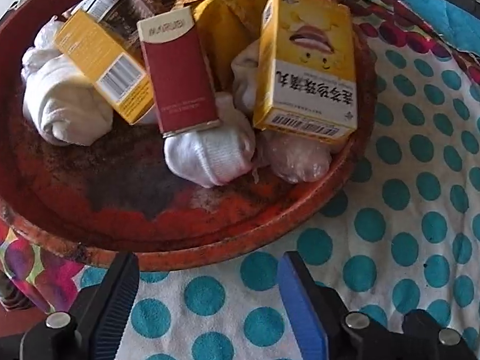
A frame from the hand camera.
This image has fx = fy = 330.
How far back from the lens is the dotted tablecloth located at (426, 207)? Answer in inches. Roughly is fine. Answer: The dotted tablecloth located at (426, 207) sits about 8 inches away.
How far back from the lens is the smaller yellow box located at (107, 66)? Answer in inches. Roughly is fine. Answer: The smaller yellow box located at (107, 66) sits about 7 inches away.
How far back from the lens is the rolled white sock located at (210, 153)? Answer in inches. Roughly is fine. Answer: The rolled white sock located at (210, 153) sits about 7 inches away.
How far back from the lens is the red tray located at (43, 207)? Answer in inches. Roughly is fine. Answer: The red tray located at (43, 207) sits about 8 inches away.
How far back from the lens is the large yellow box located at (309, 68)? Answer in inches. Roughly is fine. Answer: The large yellow box located at (309, 68) sits about 6 inches away.
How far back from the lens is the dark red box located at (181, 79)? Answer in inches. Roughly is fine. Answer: The dark red box located at (181, 79) sits about 6 inches away.
